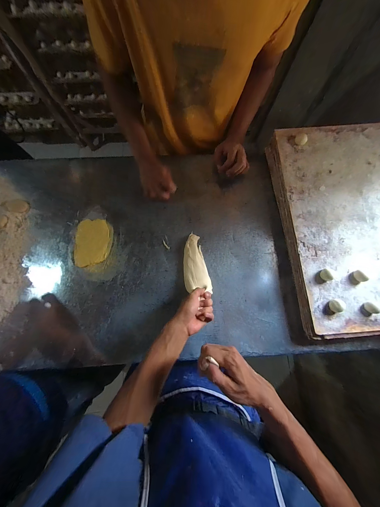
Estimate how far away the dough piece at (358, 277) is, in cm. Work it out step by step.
Opposite edges: (348, 278), (369, 278)
Physical size ≈ 5.4 cm
Size in the image = 369 − 348 = 21 px
Focal length ≈ 180 px
Depth = focal length × physical size / size in the image = 180 × 5.4 / 21 = 46.3 cm
